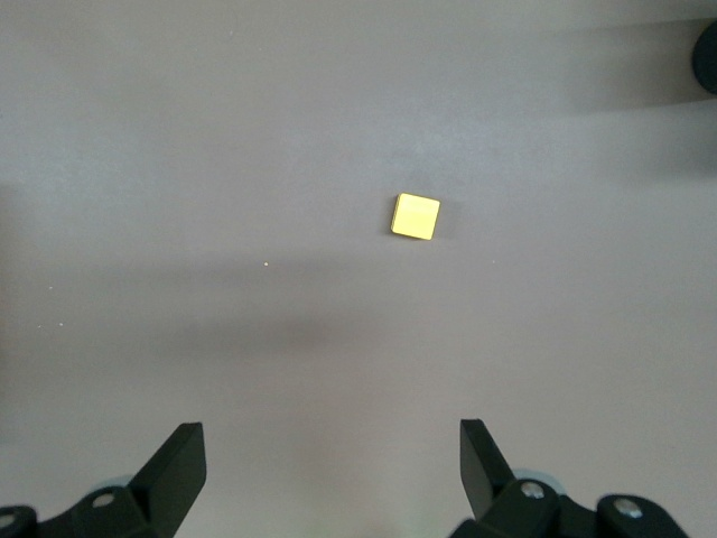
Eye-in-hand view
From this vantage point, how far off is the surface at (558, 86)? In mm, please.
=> 553
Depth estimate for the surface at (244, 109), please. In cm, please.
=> 56.7
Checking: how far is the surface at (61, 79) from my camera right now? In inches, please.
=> 22.2
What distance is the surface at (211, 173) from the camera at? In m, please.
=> 0.582
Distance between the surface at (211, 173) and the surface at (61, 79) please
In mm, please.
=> 228
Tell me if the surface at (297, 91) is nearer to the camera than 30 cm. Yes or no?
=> no
